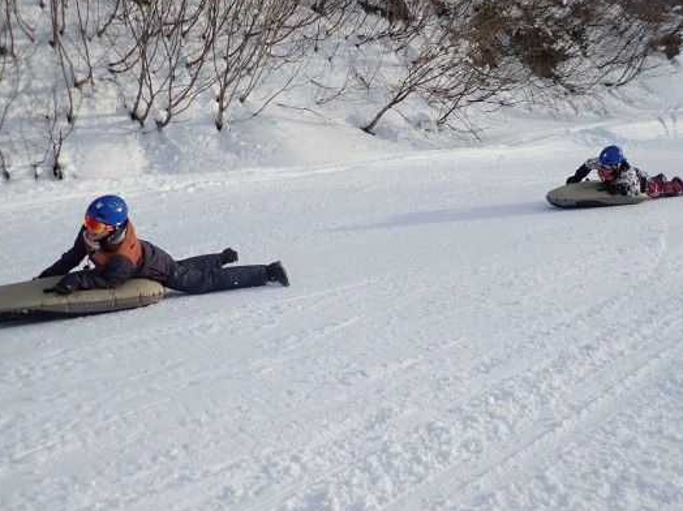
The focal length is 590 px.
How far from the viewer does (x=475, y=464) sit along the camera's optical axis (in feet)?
8.86

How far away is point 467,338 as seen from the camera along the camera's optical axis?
12.7 feet

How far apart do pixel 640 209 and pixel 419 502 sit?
5741 mm

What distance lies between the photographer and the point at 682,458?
8.55ft

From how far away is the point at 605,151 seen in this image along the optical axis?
7.04 m

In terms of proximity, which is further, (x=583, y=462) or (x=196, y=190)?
(x=196, y=190)

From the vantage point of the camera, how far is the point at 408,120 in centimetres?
1274

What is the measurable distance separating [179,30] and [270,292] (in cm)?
725

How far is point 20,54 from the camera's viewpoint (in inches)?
382

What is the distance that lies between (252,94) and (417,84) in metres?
3.62

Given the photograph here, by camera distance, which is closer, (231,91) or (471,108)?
(231,91)

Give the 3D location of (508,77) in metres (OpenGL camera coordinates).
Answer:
(4.34, 4.61, -14.56)

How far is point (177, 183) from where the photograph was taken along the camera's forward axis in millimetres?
8407

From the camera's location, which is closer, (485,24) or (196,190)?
(196,190)

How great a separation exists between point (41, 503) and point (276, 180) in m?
6.54

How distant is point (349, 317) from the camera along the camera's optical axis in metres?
4.32

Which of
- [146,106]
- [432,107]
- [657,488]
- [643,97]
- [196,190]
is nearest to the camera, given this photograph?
[657,488]

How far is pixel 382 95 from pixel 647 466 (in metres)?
11.3

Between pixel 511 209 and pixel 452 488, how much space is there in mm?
5246

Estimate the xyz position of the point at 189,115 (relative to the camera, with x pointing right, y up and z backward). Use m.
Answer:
(-2.68, 2.51, -10.49)

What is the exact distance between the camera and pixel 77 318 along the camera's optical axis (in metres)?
4.48

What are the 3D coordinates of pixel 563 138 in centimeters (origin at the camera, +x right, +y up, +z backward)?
(484, 254, -1225)

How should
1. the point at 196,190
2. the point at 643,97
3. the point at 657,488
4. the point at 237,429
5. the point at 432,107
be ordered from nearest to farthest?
the point at 657,488 < the point at 237,429 < the point at 196,190 < the point at 432,107 < the point at 643,97
